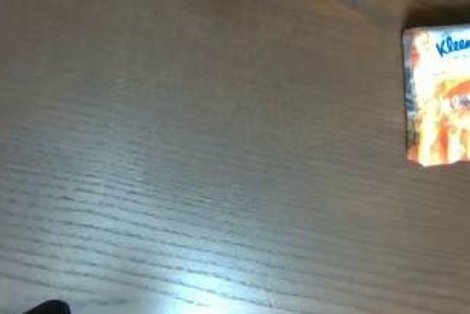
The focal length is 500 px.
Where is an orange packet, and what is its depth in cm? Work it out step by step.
Position in the image: (455, 55)
Edges: (454, 27), (460, 160)
Apparent size = √((460 - 454)² + (160 - 27)²) = 133 px
Physical size ≈ 7.2 cm
Distance from the camera = focal length · physical size / apparent size = 500 · 7.2 / 133 = 27.1 cm
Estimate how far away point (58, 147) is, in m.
0.259
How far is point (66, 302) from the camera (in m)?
0.278
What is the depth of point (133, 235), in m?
0.278
